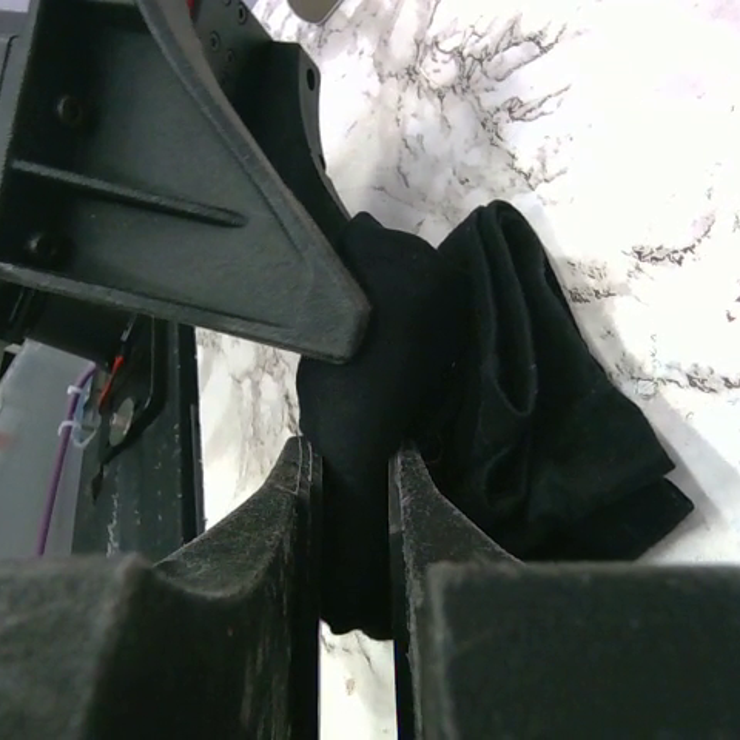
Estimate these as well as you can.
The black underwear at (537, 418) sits 43 millimetres from the gripper's fingertips.
